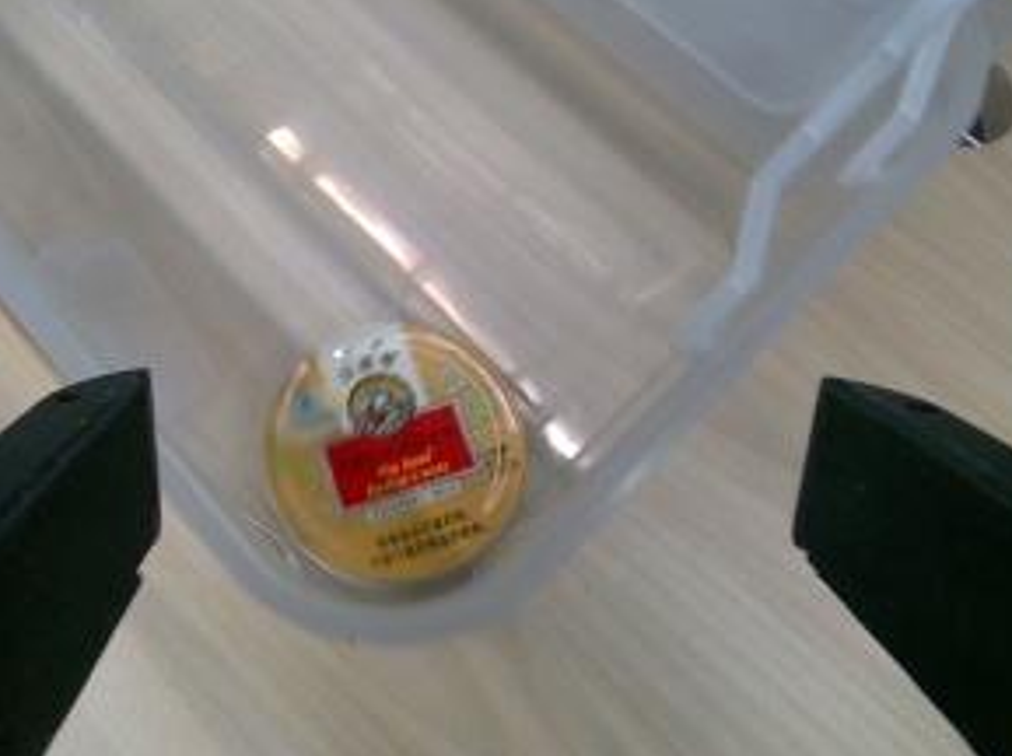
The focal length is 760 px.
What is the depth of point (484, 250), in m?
0.254
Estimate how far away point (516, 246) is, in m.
0.255
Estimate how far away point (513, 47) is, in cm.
28.2
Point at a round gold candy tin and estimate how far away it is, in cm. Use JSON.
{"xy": [393, 428], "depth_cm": 20.4}
